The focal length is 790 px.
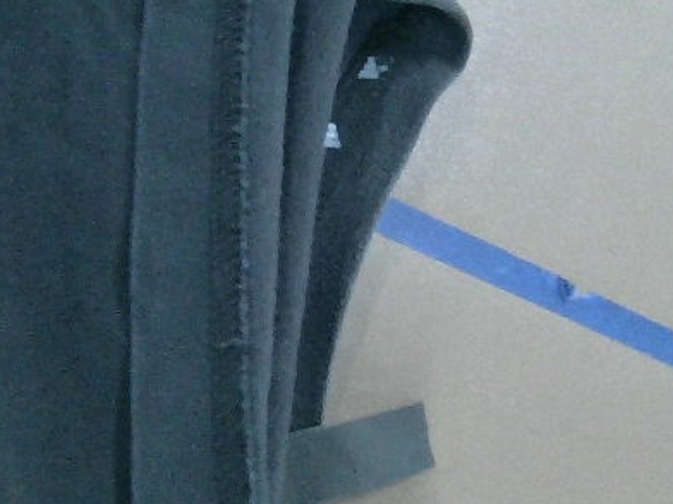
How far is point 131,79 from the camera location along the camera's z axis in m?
0.157

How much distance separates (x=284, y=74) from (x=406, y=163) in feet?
0.167

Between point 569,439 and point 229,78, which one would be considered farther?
point 569,439

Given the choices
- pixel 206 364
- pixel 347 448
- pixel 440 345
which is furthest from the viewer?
pixel 440 345

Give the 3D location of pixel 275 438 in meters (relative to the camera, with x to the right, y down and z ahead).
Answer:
(-0.012, 0.037, 0.154)

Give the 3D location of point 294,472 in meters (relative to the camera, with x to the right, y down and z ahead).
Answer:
(-0.009, 0.046, 0.163)

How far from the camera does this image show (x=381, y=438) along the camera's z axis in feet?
0.595

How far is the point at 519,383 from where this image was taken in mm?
202

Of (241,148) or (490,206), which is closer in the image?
(241,148)

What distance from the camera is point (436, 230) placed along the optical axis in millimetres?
199

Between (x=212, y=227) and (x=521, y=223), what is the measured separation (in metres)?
0.093

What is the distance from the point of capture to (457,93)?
0.208m

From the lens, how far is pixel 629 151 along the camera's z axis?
0.228 m

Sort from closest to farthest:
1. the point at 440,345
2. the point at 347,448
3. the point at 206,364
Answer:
the point at 206,364 < the point at 347,448 < the point at 440,345

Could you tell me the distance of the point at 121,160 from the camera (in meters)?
0.155

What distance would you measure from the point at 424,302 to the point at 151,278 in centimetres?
7.3

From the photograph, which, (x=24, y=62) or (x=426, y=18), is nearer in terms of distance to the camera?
(x=24, y=62)

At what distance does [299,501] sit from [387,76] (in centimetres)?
9.9

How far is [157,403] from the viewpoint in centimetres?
14.6

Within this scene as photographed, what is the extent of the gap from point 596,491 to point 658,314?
0.173 feet

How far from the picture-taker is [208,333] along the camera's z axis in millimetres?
147

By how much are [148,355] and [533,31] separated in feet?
0.456

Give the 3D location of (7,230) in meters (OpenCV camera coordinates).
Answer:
(-0.061, -0.004, 0.147)
